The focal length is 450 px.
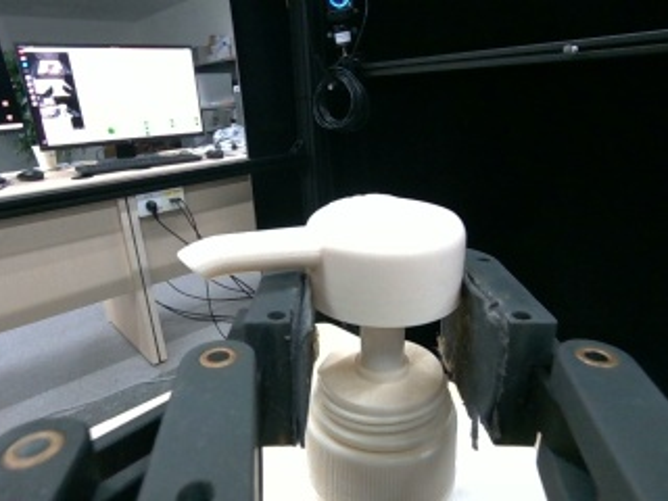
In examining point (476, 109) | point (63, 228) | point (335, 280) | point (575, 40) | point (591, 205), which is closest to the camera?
point (335, 280)

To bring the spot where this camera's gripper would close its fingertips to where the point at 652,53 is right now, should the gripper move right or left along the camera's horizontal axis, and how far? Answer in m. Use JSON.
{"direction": "right", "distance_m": 0.587}

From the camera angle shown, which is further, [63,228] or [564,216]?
[63,228]

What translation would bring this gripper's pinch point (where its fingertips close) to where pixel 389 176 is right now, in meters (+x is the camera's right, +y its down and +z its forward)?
(0.157, -0.233, 1.266)

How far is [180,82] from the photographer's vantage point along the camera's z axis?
1.872m

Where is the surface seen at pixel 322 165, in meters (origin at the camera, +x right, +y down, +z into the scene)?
(-0.036, -0.270, 1.451)

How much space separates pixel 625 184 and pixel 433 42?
579 millimetres

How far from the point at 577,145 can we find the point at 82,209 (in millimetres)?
1451

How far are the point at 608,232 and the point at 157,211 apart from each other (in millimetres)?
1406

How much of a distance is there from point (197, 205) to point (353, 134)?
2.330 ft

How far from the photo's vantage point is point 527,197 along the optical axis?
1.116m

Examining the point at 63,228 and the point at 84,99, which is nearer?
the point at 63,228

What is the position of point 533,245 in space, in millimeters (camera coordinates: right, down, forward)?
(507, -13, 1141)

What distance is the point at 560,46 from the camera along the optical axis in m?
0.935

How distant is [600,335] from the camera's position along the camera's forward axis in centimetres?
108.9

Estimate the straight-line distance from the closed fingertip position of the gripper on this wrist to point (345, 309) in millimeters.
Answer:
32

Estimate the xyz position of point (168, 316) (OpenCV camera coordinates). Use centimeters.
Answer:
(-77.6, 30.8, 212.9)

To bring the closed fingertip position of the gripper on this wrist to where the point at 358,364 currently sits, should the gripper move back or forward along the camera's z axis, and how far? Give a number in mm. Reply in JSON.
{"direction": "back", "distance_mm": 20}

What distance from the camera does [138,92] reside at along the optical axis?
179.4cm

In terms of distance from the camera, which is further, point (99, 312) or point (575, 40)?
point (99, 312)

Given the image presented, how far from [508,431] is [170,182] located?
48.28 inches

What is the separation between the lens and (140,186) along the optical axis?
114.8 centimetres

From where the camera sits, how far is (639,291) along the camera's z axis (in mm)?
993

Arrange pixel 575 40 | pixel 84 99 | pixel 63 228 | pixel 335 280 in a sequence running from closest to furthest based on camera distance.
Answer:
pixel 335 280, pixel 575 40, pixel 63 228, pixel 84 99

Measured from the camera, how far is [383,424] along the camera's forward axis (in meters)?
0.083

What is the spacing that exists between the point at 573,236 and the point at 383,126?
605mm

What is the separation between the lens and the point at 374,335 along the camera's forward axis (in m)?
0.087
